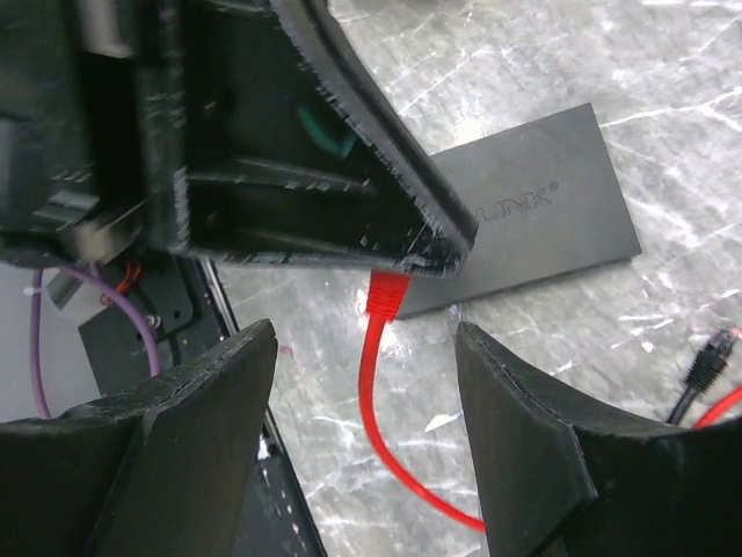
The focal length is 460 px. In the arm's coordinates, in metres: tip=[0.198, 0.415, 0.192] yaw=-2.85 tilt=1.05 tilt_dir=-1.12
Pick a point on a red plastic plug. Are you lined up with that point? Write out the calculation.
Red plastic plug: pixel (385, 294)
Going straight down, the gripper lands at: (444, 340)
Gap right in the picture: about 0.007 m (as if seen from straight overhead; perspective puts the point's pixel left of the landing spot)
Gap up in the picture: about 0.014 m
Picture right, in the arm's axes = (cos(yaw), sin(yaw)) = (cos(-2.85), sin(-2.85)) = (-0.958, -0.287)
Picture up, in the arm's axes = (-sin(yaw), cos(yaw)) = (0.287, -0.958)
Move = gap right * picture right + gap up * picture up = 0.007 * (-0.958, -0.287) + 0.014 * (0.287, -0.958) = (-0.003, -0.015) m
Target = tip + move = (0.198, 0.415) + (-0.003, -0.015) = (0.195, 0.400) m
Length of the move = sqrt((-0.003)^2 + (-0.015)^2) = 0.015 m
Lined up (within 0.02 m)? 0.015 < 0.02, so yes
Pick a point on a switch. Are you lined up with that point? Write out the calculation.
Switch: pixel (545, 197)
Going straight down, the gripper lands at: (444, 340)
Gap right in the picture: about 0.069 m
Gap up in the picture: about 0.087 m
Picture right, in the arm's axes = (cos(yaw), sin(yaw)) = (cos(-2.85), sin(-2.85)) = (-0.958, -0.287)
Picture up, in the arm's axes = (-sin(yaw), cos(yaw)) = (0.287, -0.958)
Move = gap right * picture right + gap up * picture up = 0.069 * (-0.958, -0.287) + 0.087 * (0.287, -0.958) = (-0.041, -0.103) m
Target = tip + move = (0.198, 0.415) + (-0.041, -0.103) = (0.157, 0.312) m
Length of the move = sqrt((-0.041)^2 + (-0.103)^2) = 0.111 m
Lined up (within 0.02 m)? 0.111 >= 0.02, so no
